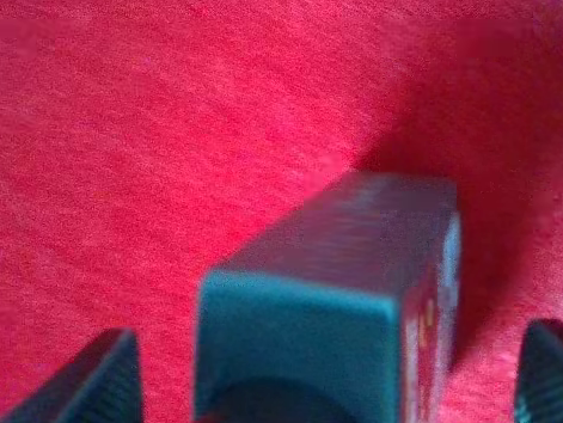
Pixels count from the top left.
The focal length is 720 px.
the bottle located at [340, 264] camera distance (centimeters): 12.2
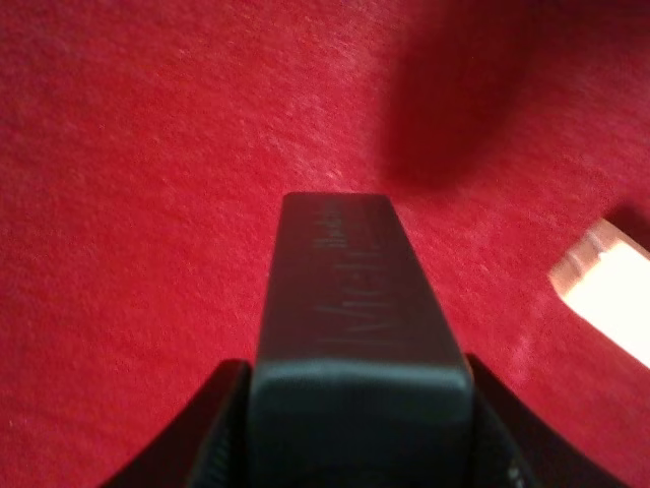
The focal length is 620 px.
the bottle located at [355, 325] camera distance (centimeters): 10.5
